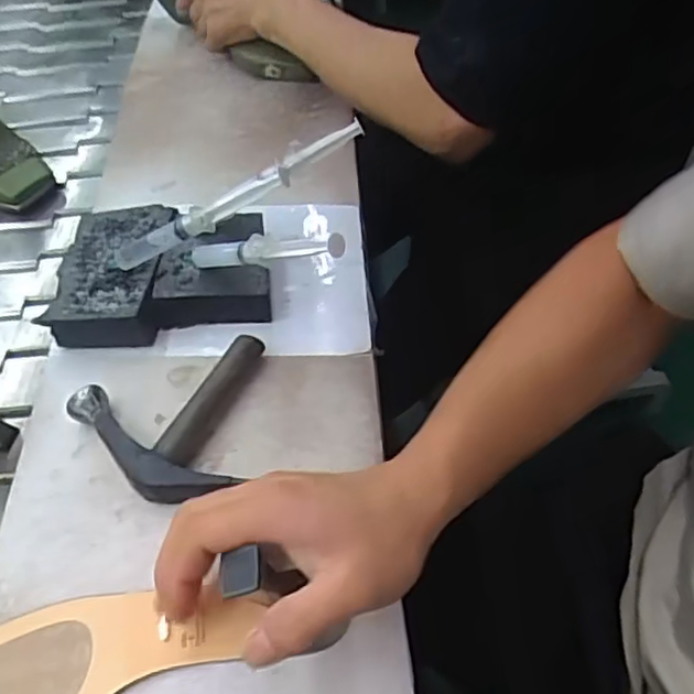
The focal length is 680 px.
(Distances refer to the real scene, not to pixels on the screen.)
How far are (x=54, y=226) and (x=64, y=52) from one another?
0.367m

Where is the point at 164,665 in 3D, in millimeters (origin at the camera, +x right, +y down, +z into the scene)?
(-101, 177, 380)

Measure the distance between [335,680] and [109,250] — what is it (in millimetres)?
368

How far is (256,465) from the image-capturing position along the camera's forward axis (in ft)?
1.474

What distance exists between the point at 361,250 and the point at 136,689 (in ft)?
1.185

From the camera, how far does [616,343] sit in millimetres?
427

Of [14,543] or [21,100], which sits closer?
[14,543]

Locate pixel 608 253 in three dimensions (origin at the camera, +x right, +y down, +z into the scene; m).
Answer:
(0.167, -0.059, 0.436)

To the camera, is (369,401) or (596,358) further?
(369,401)

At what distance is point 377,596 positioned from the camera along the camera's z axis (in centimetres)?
33.8

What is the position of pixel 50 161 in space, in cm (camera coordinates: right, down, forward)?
(-34.5, -21.6, 79.4)

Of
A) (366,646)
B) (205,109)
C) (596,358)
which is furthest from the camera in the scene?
(205,109)

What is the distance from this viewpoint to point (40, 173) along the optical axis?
0.746m

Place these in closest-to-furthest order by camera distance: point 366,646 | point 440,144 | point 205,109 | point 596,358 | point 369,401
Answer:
point 366,646 → point 596,358 → point 369,401 → point 440,144 → point 205,109

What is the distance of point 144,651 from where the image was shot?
1.254 feet

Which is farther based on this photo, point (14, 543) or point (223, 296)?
point (223, 296)

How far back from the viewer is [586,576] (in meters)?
0.553

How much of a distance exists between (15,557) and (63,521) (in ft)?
0.110

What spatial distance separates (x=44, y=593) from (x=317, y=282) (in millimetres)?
296

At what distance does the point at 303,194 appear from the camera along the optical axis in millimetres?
627

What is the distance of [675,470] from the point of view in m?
0.519

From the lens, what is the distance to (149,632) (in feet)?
1.272

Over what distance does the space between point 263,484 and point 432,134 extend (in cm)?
39.1
